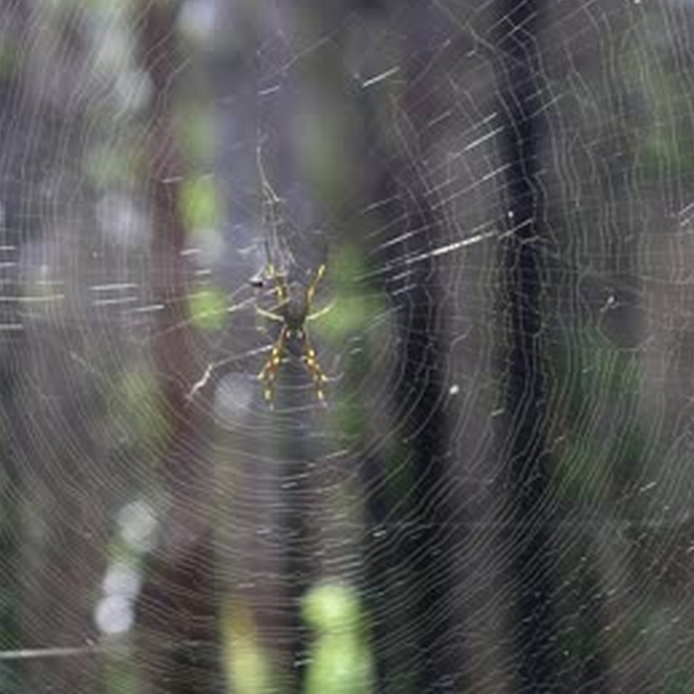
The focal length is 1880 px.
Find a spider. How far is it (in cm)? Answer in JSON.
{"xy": [290, 328], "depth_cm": 130.5}
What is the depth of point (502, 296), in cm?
133.4
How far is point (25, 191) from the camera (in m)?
1.264
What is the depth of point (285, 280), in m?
1.307
